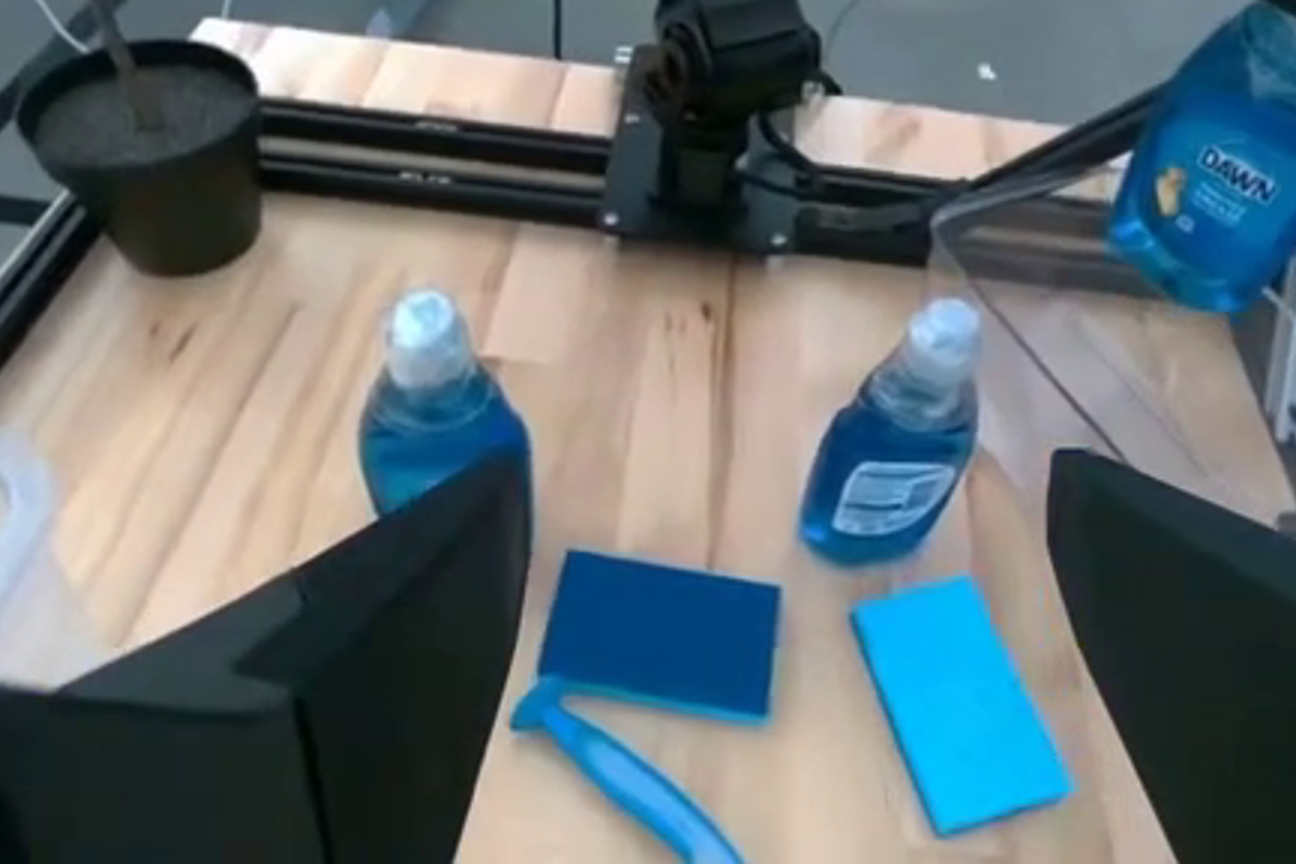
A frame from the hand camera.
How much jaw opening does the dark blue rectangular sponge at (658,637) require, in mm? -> The real width of the dark blue rectangular sponge at (658,637) is roughly 63 millimeters.
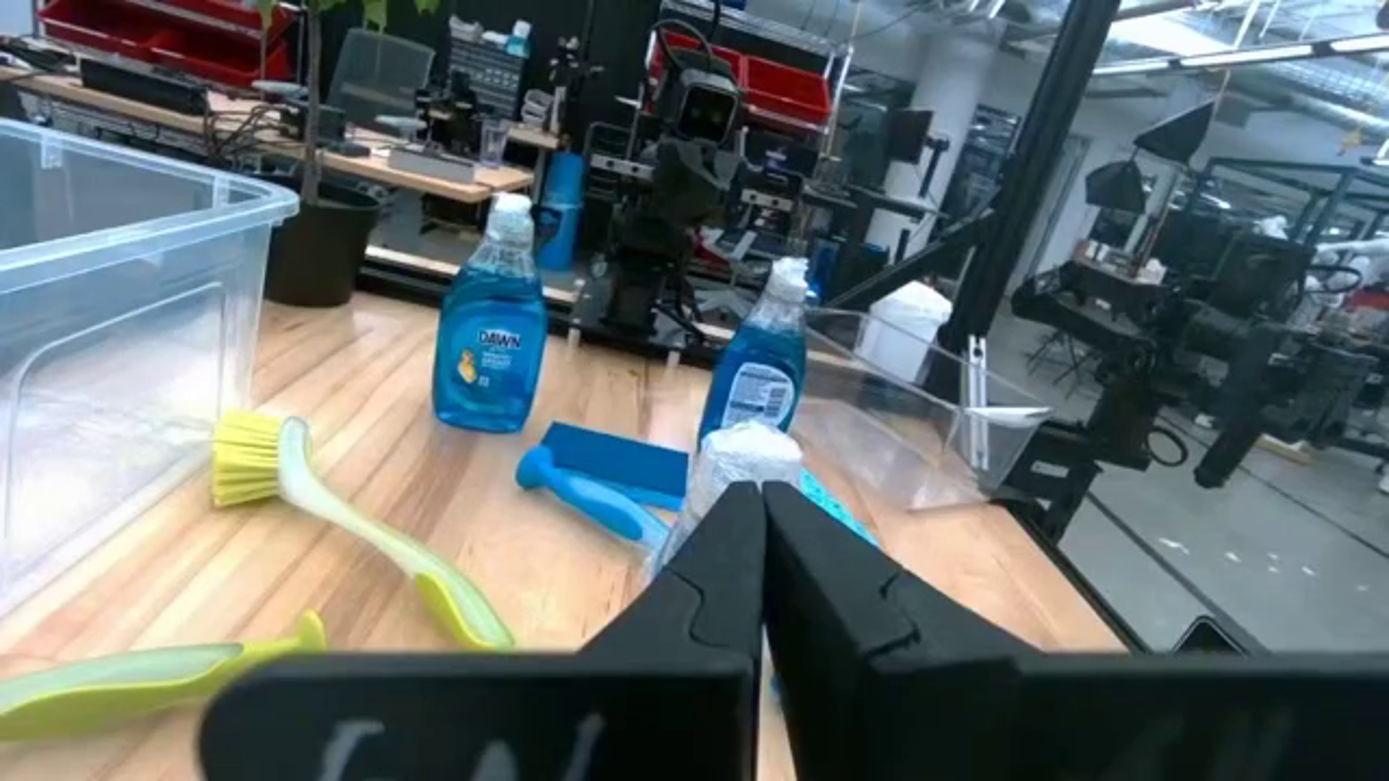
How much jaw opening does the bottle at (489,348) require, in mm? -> The real width of the bottle at (489,348) is roughly 68 millimeters.
